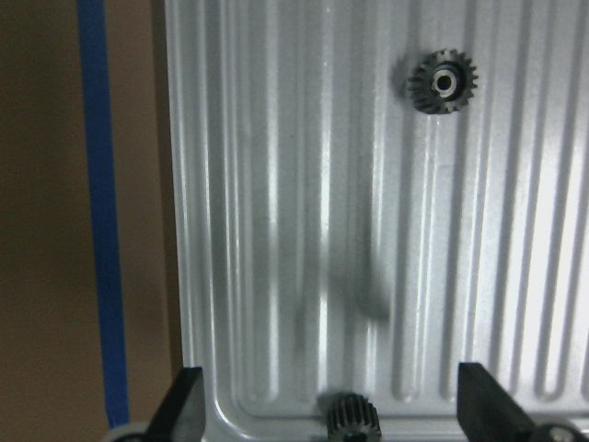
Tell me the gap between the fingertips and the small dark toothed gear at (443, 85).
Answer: Approximately 4.4 inches
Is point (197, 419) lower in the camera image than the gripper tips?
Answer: Yes
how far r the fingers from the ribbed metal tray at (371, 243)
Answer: Approximately 2.1 inches
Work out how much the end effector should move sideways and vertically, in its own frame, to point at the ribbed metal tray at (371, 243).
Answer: Right by 0.7 inches and up by 1.9 inches
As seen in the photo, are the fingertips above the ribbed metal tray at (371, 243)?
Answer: No
